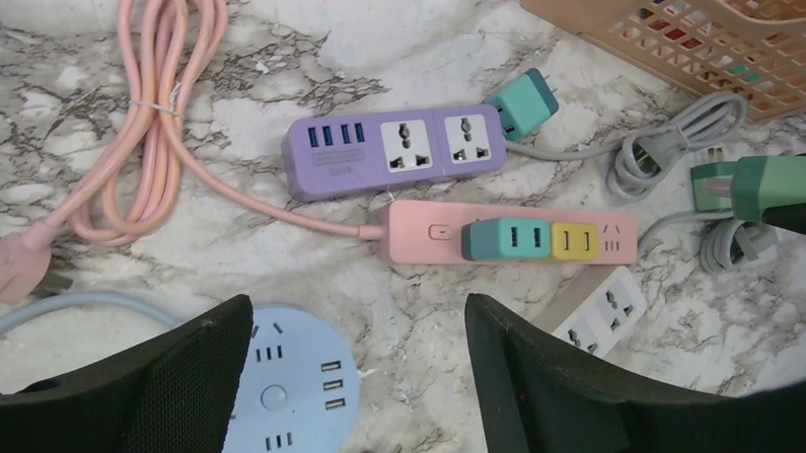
(1) If the small teal square plug at (500, 238) were moved across to the opposite side of the gripper, which way would it go in the image, left or right?
Solution: left
(2) If the robot grabbed at the view's centre and missed the white power strip at (595, 309), which way should the next attempt move, left or right?
Solution: right
(3) If this image were shown on a transparent display and viewed from its front, is the white power strip at (595, 309) to the left or right of the pink plug adapter at (422, 223)?
Solution: right
